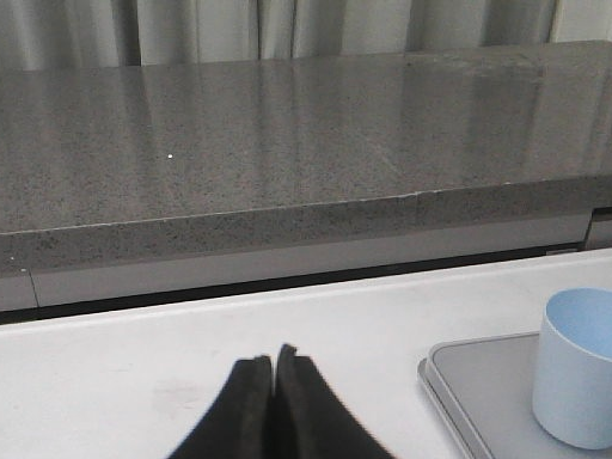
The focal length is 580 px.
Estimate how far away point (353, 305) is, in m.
0.576
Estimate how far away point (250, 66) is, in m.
1.058
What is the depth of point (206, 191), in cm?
58.2
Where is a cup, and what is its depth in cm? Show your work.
Position in the image: (594, 371)
Edge pixels: (587, 448), (603, 289)
Span in the image = sqrt((603 - 587)**2 + (448 - 289)**2) = 160 px
Physical span ~ 10.1 cm
Depth = focal length * physical span / span in the image = 580 * 10.1 / 160 = 36.6 cm
